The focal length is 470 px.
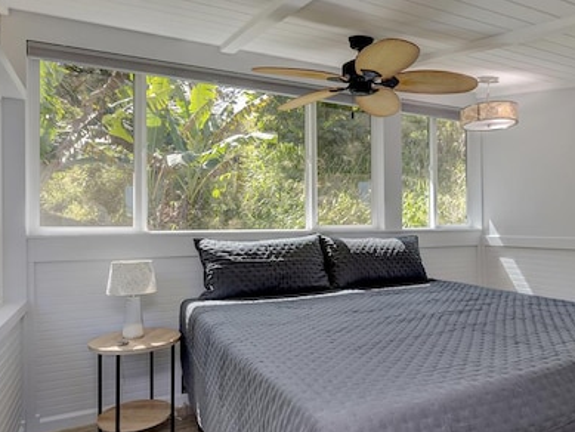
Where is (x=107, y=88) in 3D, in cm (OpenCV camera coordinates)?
(-111, -79, 303)

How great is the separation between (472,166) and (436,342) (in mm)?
3193

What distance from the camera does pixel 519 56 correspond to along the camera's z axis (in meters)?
3.09

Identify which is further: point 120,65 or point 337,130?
point 337,130

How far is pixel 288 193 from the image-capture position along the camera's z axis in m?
3.56

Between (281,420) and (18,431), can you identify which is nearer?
(281,420)

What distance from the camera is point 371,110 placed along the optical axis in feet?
8.79

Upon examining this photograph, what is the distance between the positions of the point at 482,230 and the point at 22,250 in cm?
378

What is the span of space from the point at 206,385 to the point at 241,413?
58 centimetres

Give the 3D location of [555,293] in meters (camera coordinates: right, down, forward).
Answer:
(2.28, 0.66, 3.77)

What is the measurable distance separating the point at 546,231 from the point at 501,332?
2463mm

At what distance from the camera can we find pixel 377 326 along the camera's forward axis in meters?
2.00

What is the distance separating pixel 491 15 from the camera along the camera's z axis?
241 centimetres

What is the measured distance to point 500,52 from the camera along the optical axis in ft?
9.90

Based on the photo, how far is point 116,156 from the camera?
3.03 meters

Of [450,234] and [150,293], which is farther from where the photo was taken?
[450,234]

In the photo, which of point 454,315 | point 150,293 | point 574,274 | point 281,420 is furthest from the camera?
point 574,274

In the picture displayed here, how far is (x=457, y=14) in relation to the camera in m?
2.42

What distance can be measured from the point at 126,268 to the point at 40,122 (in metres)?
1.02

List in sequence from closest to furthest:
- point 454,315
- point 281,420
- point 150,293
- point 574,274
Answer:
point 281,420 → point 454,315 → point 150,293 → point 574,274

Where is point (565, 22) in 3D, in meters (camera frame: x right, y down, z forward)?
(1.48, -1.02, 2.39)

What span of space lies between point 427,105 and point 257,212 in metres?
1.88

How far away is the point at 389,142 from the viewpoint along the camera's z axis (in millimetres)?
3894
